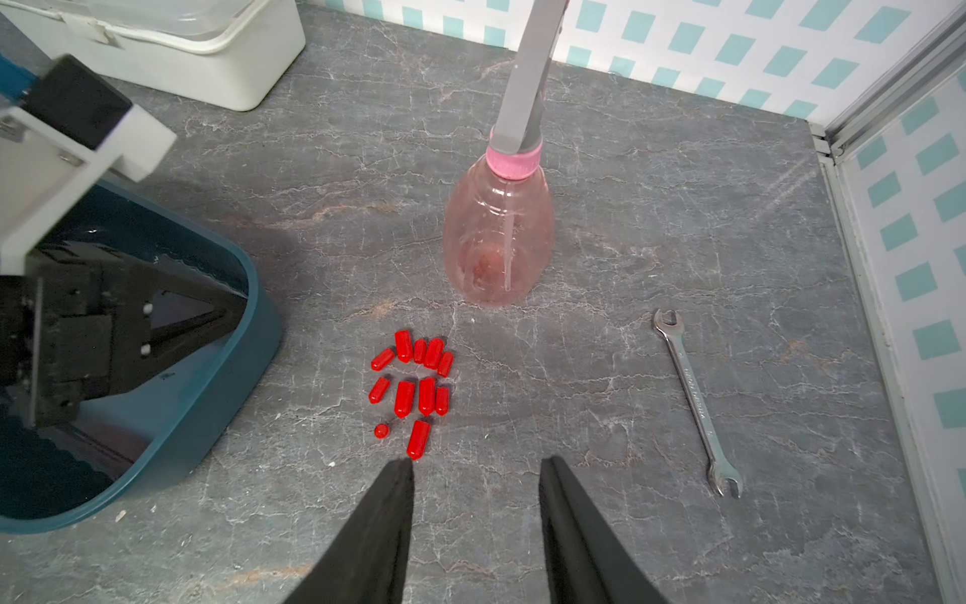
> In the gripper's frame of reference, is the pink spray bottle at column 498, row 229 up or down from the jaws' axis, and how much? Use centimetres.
2.4 up
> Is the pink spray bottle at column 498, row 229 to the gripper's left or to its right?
right
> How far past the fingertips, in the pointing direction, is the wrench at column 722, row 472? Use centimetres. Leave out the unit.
10.5
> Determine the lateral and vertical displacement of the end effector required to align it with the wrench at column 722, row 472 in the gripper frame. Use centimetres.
17.9 to the right, 13.3 down
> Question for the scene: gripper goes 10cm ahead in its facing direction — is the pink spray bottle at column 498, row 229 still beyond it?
Yes.
